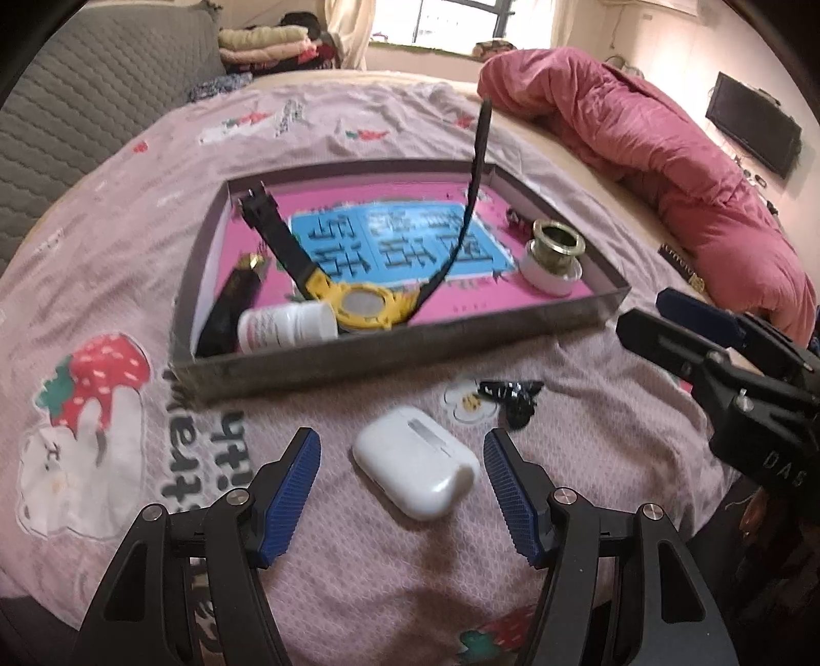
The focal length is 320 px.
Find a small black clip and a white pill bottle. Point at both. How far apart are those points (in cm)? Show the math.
Small black clip: pixel (513, 397), depth ≈ 17.5 cm
White pill bottle: pixel (287, 328), depth ≈ 14.0 cm
Difference in the image plane ≈ 12.3 cm
Depth difference = 17.5 − 14.0 = 3.5 cm
Straight-line distance = √(difference in the image plane² + depth difference²) = √(12.3² + 3.5²) = 12.8 cm
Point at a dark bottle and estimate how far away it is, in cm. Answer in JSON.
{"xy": [231, 308], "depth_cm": 15.4}
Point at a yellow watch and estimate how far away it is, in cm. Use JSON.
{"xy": [367, 305], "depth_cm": 17.1}
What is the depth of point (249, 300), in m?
0.167
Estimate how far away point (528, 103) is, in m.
0.665
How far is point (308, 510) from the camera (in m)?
0.127
